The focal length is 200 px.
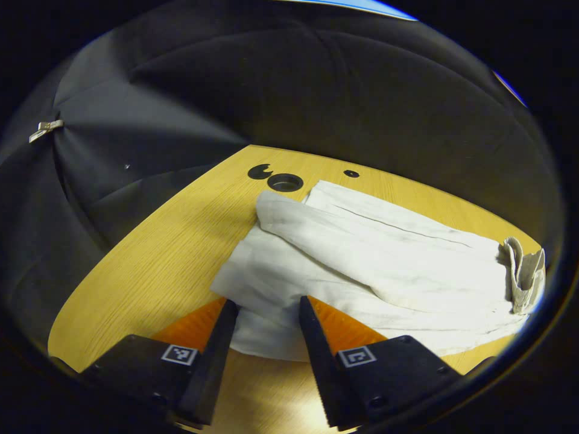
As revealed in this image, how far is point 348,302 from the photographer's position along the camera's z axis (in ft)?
0.45

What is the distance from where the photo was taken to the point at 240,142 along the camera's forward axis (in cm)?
39.5

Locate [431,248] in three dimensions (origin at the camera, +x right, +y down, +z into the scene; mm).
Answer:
(172, 40, 183)

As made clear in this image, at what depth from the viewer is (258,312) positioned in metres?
0.13

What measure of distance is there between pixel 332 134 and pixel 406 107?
0.479ft

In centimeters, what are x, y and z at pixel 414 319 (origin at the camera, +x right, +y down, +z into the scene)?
(11.1, 9.8, 11.7)

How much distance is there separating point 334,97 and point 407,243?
0.826 ft

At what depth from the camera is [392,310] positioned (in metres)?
0.13

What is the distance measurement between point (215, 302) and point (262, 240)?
0.08 meters

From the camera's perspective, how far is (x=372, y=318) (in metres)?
0.12

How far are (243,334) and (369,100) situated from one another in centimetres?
34.8

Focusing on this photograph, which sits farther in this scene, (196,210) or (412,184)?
(412,184)

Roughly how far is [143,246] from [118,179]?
13.52 inches

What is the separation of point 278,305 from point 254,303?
2.0cm

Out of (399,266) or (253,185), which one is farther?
(253,185)

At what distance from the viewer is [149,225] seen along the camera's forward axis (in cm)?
20.0

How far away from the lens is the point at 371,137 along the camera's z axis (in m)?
0.28

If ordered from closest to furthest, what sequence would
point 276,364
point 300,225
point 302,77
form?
point 276,364 < point 300,225 < point 302,77

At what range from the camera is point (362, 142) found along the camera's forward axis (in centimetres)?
29.9

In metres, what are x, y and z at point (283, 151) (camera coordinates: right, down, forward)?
(-0.010, -0.155, 0.381)

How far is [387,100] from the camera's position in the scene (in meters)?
0.21

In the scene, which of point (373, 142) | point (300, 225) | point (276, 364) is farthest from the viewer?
point (373, 142)

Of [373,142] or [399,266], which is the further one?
[373,142]
